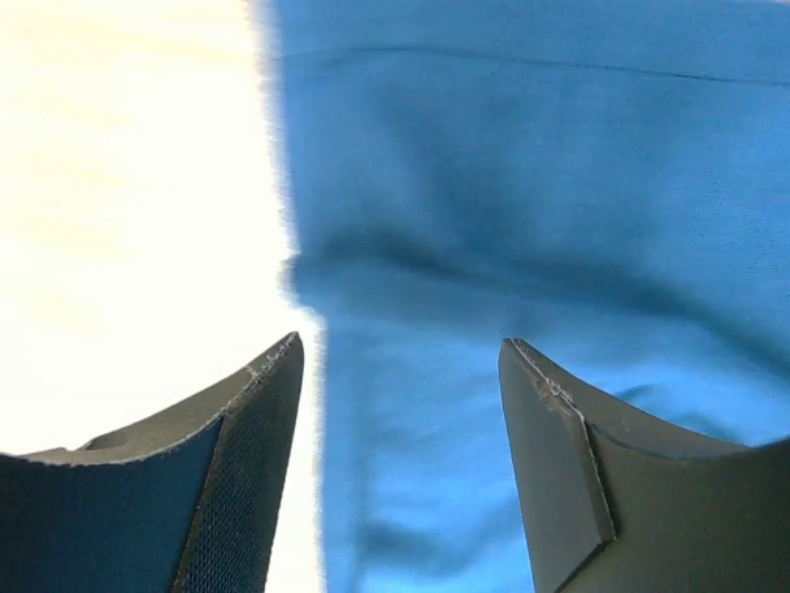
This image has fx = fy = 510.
Quick check: fingertips to the blue cloth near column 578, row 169, along the approach axis, how far?
(a) 0.032 m
(b) 0.052 m
Answer: b
Work out how far left or right the blue cloth is from the claw.
(a) left by 0.056 m
(b) right by 0.056 m
Answer: b
